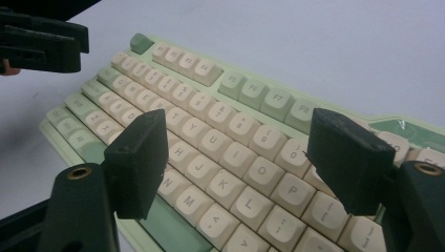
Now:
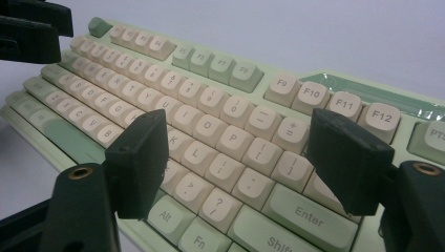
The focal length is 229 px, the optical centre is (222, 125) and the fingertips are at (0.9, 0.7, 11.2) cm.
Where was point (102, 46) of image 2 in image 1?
[144, 65]
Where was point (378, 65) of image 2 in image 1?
out of view
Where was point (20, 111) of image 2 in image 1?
[59, 129]
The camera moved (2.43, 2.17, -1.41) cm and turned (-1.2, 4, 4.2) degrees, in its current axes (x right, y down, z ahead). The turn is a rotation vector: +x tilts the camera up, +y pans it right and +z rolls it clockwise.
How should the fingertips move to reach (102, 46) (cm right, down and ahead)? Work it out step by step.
In image 1: (144, 65)
Lens distortion: small
With the camera's turn undone = (144, 65) rotated by (1.2, -4, -4.2) degrees = (121, 65)
Disparity in x = 121 − 102 = 19 px
Pixels from centre = 121 − 222 = -101 px
Depth = (focal length × move right − pixels from centre × move ahead) ÷ disparity = (229 × 2.43 − (-101) × (-1.41)) ÷ 19 = (556.47 − 142.41) ÷ 19 = 414.06 ÷ 19 = 21.8 cm
Right of the camera = (x − centre x) × depth ÷ focal length = (102 − 222) × 21.8 ÷ 229 = -11.4 cm
Down from the camera = (y − centre y) × depth ÷ focal length = (46 − 125) × 21.8 ÷ 229 = -7.5 cm
From the fingertips = (right, down, depth) − fingertips = (-11.4, -7.5, 21.8) − (0.9, 0.7, 11.2) = (-12.3, -8.2, 10.6) cm
Is that point where the fingertips would close? no
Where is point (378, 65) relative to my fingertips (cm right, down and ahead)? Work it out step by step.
In image 1: out of view, so can't triangulate
Depth by eye ≈ 18.7 cm
Right of the camera ≈ 12.9 cm
Down from the camera ≈ -5.0 cm
From the fingertips = (right, down, depth) − fingertips = (12.9, -5.0, 18.7) − (0.9, 0.7, 11.2) = (12.0, -5.7, 7.5) cm
Is that point where the fingertips would close? no
